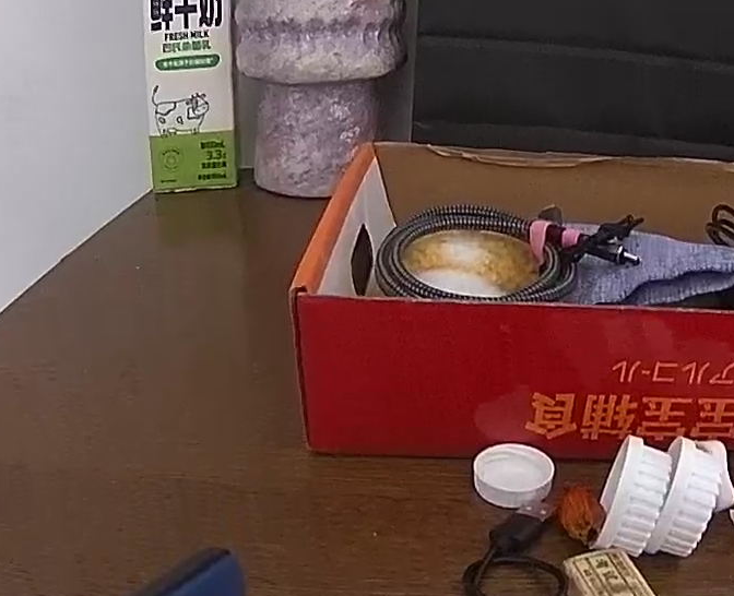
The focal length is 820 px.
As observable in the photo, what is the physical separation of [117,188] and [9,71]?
6.85 inches

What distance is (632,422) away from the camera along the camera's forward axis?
299mm

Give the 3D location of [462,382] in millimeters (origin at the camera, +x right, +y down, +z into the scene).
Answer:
(35, 31, 300)

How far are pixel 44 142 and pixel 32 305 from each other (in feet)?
1.23

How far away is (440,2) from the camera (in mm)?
565

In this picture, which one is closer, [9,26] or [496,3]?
[496,3]

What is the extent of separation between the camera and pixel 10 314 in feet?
1.52

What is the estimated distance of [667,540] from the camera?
0.24m

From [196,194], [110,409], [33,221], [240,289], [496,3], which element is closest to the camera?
[110,409]

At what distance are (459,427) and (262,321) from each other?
6.45 inches

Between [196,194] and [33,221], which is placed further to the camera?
[33,221]

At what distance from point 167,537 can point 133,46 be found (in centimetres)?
57.2

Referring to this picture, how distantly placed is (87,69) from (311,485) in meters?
0.59

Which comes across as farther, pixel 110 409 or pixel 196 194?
pixel 196 194

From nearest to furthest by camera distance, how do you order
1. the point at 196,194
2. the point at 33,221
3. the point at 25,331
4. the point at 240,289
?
the point at 25,331 < the point at 240,289 < the point at 196,194 < the point at 33,221

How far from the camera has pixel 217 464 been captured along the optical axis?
1.055ft

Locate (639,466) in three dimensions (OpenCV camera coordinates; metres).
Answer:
(0.086, 0.054, 0.245)

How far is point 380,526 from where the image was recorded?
0.932 feet

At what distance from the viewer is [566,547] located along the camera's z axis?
0.876 ft

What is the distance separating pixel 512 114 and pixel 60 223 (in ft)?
1.62

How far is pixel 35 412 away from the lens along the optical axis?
0.36 m

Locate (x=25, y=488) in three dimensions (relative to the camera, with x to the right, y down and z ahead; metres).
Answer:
(-0.143, 0.075, 0.309)

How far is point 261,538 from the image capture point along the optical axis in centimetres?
28.0
